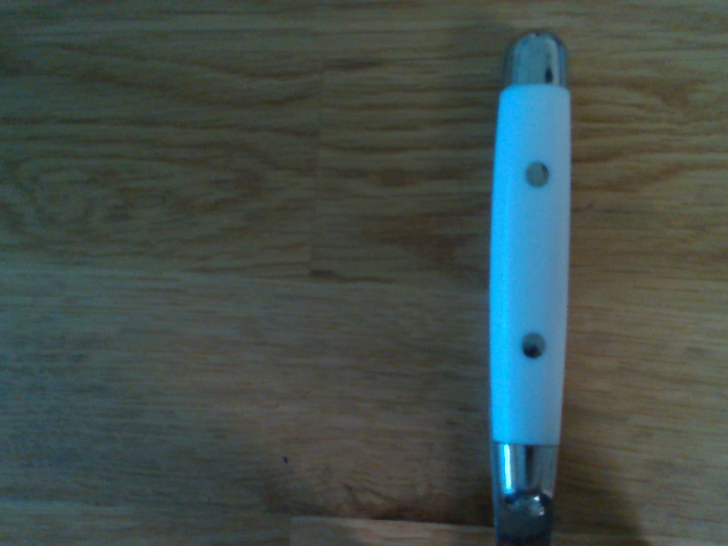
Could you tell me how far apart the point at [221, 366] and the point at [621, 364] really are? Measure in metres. 0.083 m
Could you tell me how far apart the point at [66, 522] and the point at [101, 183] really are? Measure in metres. 0.070 m
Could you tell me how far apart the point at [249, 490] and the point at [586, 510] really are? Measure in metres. 0.069 m
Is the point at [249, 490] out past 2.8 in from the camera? Yes.
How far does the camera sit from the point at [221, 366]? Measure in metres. Somewhere near 0.144 m.
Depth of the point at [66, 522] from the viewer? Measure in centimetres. It's roughly 14.1 cm from the lens.
